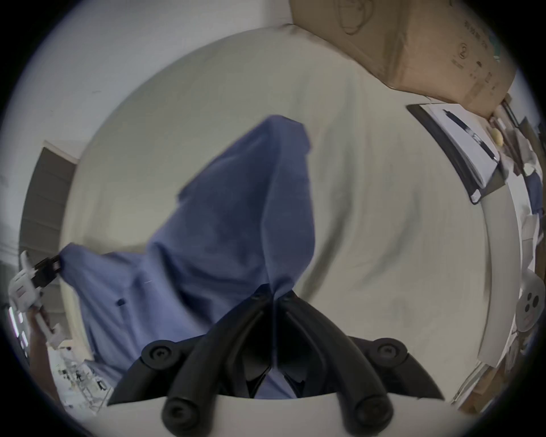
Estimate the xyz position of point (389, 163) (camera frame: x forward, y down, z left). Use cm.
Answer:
(12.3, -5.3, -11.1)

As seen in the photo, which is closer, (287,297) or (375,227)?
(287,297)

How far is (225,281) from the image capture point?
121mm

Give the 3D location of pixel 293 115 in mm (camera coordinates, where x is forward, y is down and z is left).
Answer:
(152, -112, -23)

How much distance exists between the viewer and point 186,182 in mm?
155

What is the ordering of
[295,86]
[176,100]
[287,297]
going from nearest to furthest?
[287,297] < [295,86] < [176,100]

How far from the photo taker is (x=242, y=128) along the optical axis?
0.522 feet

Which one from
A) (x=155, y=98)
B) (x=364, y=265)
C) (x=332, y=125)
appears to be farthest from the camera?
(x=155, y=98)

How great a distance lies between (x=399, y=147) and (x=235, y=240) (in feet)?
0.615

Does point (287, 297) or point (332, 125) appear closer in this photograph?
point (287, 297)

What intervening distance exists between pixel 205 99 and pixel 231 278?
254 millimetres

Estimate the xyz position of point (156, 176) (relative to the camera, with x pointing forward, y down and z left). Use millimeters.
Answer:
(171, -54, 150)

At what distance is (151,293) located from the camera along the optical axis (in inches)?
5.23

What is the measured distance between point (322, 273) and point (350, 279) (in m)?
0.023

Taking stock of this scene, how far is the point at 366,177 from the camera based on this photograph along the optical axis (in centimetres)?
12.4

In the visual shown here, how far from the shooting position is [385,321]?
95 mm

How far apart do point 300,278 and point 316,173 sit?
0.086 m

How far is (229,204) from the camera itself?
0.133 metres

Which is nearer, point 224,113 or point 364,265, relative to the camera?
point 364,265

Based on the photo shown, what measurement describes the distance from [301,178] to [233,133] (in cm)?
9.5

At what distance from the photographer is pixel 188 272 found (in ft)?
0.412

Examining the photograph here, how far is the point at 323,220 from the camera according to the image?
0.401 feet

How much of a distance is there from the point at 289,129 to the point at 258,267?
0.130 meters
